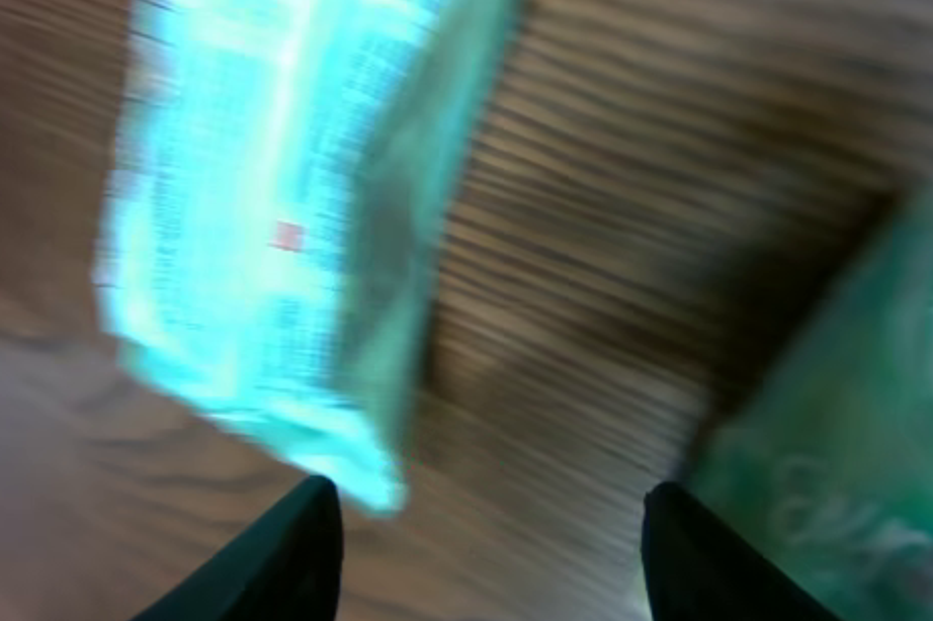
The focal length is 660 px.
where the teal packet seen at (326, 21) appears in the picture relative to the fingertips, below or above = above
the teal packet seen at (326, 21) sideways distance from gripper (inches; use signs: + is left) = +1.2
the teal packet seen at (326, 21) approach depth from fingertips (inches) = 2.0
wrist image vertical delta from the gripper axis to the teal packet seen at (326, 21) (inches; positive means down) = -2.5
